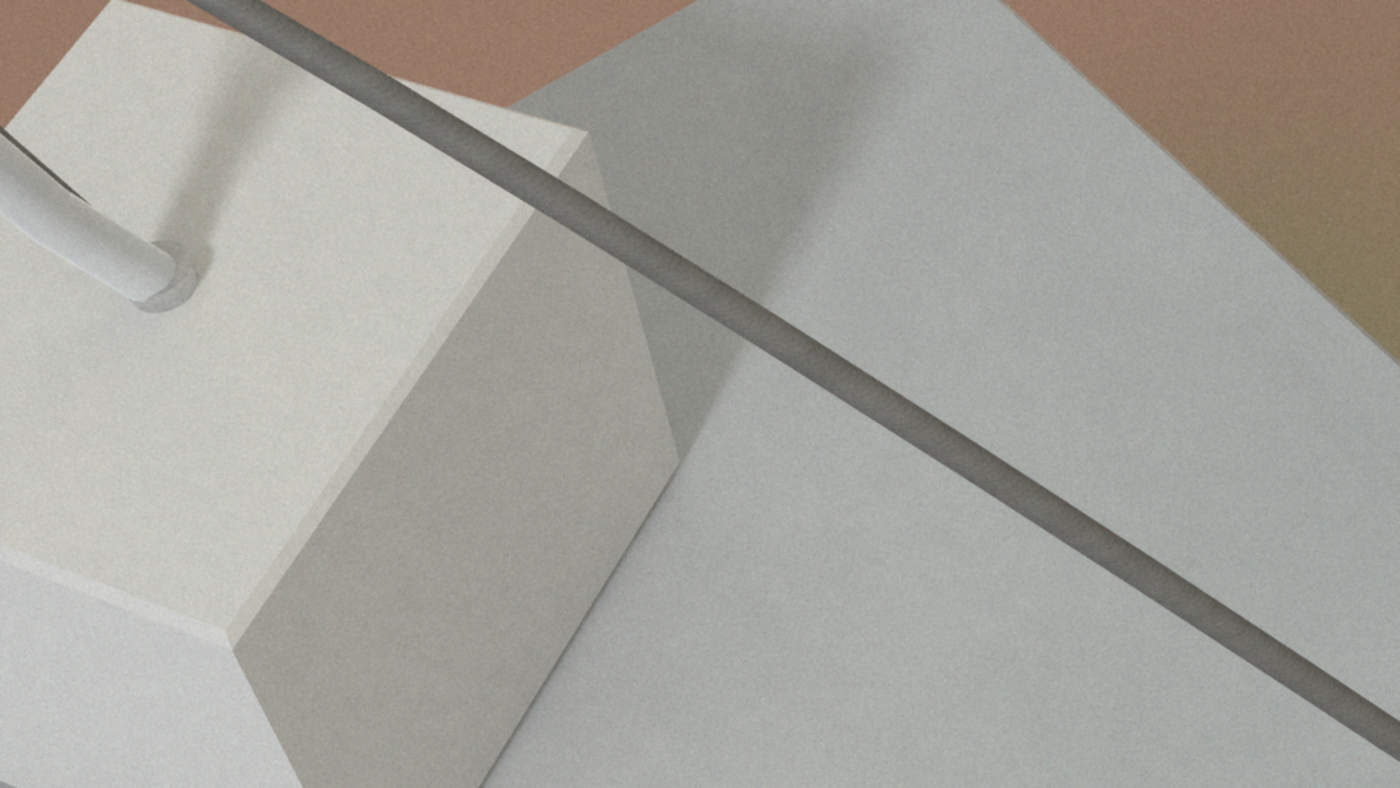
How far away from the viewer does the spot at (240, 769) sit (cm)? About 54.1 centimetres
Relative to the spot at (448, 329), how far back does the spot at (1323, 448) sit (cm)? About 8.5 centimetres
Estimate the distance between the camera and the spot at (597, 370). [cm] About 59.2 centimetres
